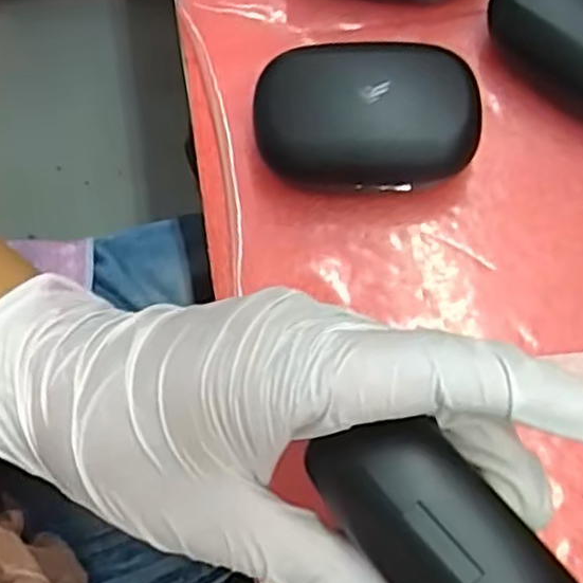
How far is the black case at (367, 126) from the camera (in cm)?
29.8
